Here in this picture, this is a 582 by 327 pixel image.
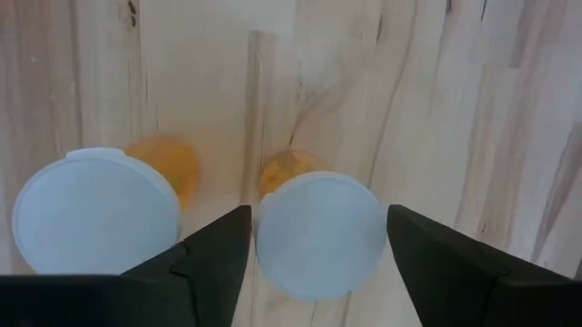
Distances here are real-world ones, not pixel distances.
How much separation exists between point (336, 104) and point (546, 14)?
129mm

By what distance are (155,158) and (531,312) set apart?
0.488 feet

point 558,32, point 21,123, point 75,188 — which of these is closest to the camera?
point 75,188

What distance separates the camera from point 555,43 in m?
0.166

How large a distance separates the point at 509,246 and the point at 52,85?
277mm

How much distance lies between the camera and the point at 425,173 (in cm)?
17.2

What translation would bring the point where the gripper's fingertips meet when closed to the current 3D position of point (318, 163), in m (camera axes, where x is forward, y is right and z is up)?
(0.052, 0.004, 0.020)

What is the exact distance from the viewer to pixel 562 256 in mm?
202

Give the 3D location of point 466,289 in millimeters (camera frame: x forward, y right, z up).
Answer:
(64, 39, -28)

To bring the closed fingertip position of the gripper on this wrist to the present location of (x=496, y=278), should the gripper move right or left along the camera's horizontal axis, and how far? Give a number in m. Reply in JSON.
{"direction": "right", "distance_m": 0.030}

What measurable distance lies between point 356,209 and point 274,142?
7.1 cm

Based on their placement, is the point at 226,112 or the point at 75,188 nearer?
the point at 75,188

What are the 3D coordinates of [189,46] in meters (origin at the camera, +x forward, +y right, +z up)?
(0.139, -0.049, 0.056)

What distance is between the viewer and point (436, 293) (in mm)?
75

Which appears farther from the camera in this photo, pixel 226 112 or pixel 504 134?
pixel 504 134

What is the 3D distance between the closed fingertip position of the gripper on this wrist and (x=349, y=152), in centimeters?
6.3

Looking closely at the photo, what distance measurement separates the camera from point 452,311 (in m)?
0.070

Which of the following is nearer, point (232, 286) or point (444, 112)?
point (232, 286)

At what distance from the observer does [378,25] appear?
150 mm

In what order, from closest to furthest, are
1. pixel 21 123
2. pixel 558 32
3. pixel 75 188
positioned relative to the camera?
pixel 75 188
pixel 21 123
pixel 558 32

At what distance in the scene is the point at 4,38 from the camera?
0.127 metres

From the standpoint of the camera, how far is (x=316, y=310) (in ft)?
0.597

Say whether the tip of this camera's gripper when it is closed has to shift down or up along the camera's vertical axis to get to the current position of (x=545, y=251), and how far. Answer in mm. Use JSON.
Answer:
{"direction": "down", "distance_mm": 40}

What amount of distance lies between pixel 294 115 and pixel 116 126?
0.087 m

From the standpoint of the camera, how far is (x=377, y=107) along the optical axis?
0.159 meters

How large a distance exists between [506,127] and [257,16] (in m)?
0.156

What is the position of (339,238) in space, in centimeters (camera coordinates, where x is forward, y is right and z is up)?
(9.8, 1.6, -2.4)
